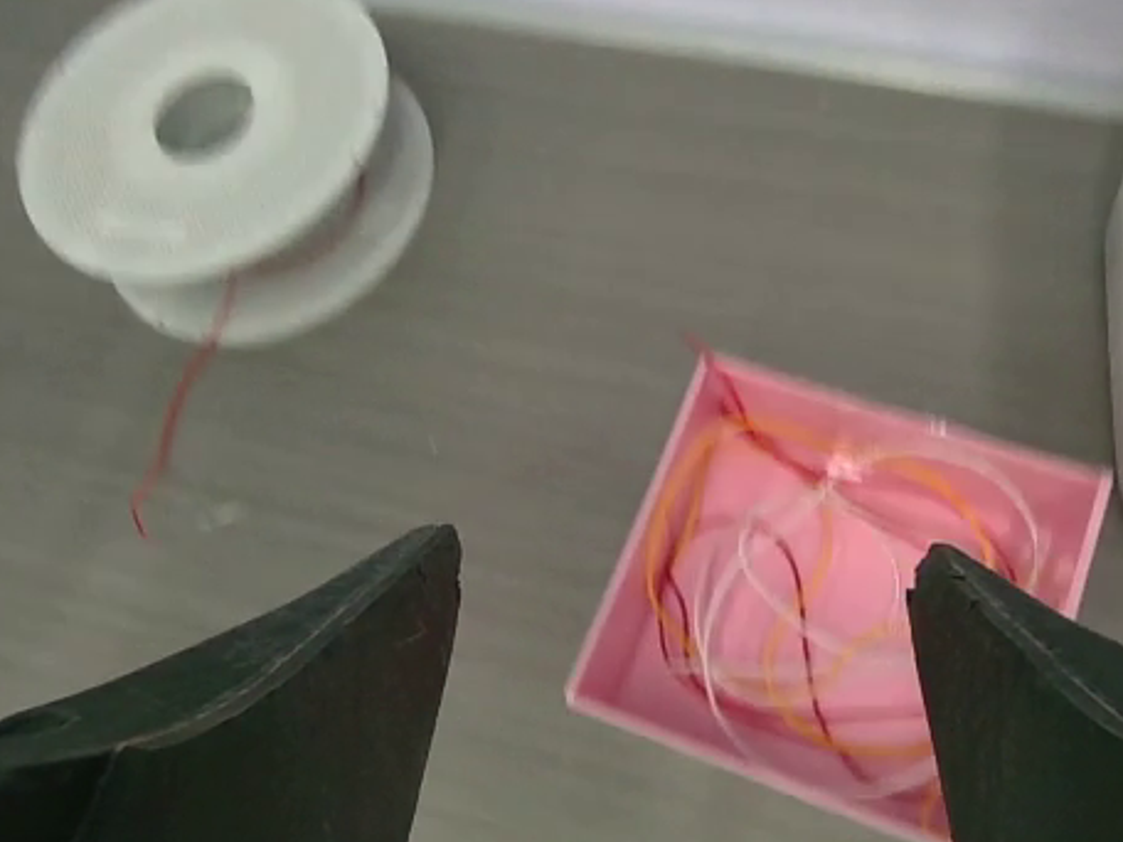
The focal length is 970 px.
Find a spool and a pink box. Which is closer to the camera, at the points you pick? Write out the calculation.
Spool: pixel (227, 134), depth ≈ 52.3 cm
Pink box: pixel (828, 488), depth ≈ 43.7 cm
Depths: 43.7 < 52.3
Closer to the camera: pink box
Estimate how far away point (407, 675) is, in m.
0.12
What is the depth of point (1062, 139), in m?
0.51
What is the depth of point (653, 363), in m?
0.48
